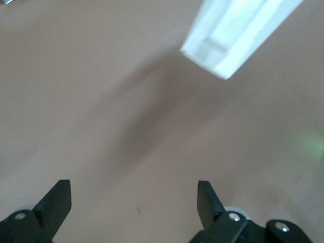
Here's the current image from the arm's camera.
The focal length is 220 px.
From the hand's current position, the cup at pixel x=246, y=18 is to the right.
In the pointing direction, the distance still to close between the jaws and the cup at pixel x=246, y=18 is 0.147 metres.
